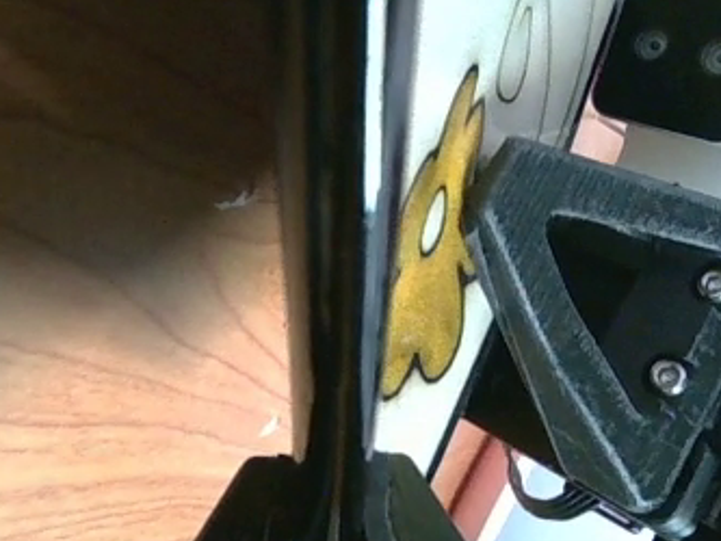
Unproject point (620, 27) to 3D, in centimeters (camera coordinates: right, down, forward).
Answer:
(7.0, -6.5, 22.6)

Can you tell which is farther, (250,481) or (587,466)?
(587,466)

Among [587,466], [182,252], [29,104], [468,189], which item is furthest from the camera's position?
[587,466]

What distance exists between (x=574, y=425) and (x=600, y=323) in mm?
29

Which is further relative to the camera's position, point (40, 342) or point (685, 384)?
point (685, 384)

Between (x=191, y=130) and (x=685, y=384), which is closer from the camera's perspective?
(x=191, y=130)

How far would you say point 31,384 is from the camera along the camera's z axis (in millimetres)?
107

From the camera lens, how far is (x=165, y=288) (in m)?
0.126

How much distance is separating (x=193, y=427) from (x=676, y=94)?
0.145m

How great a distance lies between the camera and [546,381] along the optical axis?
0.164 meters

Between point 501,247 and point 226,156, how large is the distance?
2.04 inches

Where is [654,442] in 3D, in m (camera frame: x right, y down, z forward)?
(0.058, 0.034, 0.175)

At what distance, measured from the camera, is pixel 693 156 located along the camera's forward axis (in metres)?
0.219

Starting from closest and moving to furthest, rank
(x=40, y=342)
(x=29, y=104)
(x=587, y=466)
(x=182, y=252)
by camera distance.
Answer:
(x=29, y=104)
(x=40, y=342)
(x=182, y=252)
(x=587, y=466)

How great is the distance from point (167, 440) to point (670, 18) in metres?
0.162

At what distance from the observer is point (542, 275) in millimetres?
153

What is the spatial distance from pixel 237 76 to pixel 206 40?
1.1 cm

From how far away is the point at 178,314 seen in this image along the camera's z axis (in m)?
0.133

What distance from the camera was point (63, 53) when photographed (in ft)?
0.275

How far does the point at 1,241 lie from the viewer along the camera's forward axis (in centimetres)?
8.9

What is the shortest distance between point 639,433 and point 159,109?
0.118m

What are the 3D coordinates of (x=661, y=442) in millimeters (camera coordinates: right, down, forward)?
(60, 34, 175)

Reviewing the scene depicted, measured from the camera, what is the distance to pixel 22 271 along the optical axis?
0.095 m
